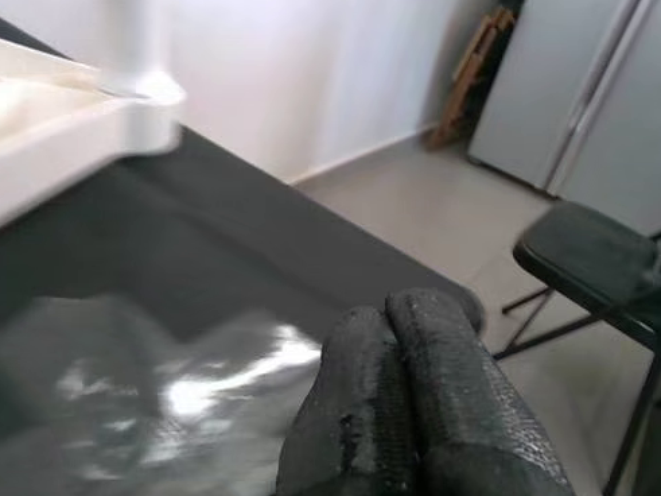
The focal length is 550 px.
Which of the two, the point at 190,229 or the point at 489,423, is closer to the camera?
the point at 489,423

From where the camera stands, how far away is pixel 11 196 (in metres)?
0.29

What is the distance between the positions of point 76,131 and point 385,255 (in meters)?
0.19

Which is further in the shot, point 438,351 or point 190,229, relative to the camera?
point 190,229

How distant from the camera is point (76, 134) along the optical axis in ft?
1.06

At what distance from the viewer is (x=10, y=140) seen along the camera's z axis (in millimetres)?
288

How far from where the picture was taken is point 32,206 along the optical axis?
0.31 m

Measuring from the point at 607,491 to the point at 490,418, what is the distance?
4.162 ft

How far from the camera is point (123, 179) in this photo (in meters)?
0.35

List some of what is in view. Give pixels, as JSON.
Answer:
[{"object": "clear plastic bag", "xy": [178, 394]}]

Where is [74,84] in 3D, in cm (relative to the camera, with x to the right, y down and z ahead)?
(-16.3, -10.4, 36.2)

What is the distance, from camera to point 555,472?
0.06 m

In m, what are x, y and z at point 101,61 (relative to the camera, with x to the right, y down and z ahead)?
(-0.142, -0.116, 0.354)

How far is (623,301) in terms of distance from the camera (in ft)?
3.15

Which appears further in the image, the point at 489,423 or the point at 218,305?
the point at 218,305

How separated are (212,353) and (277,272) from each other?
0.247 feet

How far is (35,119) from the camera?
330mm
